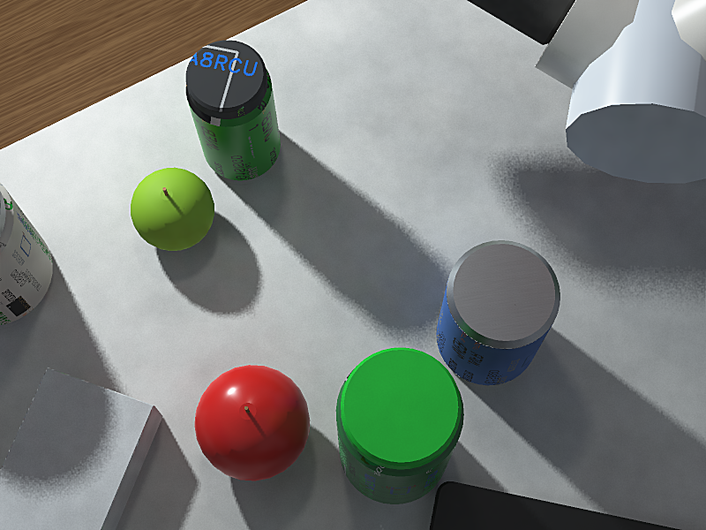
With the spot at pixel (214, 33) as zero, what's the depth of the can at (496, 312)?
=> about -1257 mm
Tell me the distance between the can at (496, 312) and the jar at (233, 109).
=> about 224 mm
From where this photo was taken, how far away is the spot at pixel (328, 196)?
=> about 877 mm
